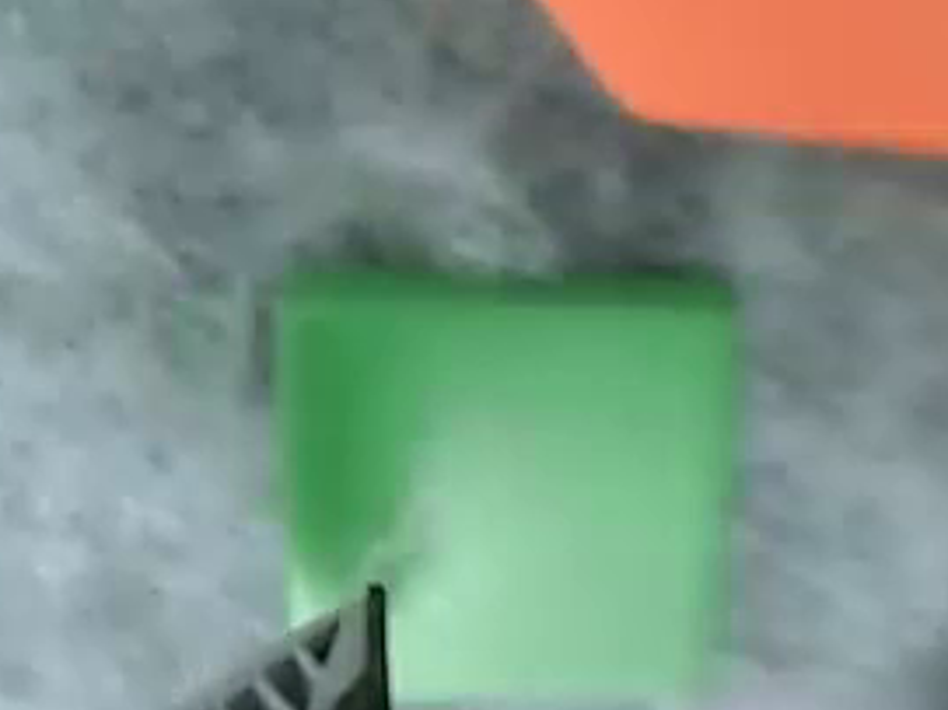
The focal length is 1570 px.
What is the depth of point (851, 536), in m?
0.137
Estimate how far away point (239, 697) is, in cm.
10.8
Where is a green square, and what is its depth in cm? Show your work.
Location: (505, 449)
Opposite edges: (281, 486), (732, 486)
Size in pixels = 732 - 281 = 451 px
Actual size ≈ 3.6 cm
Distance = focal length × actual size / size in pixels = 1570 × 3.6 / 451 = 12.5 cm
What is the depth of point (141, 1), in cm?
11.9
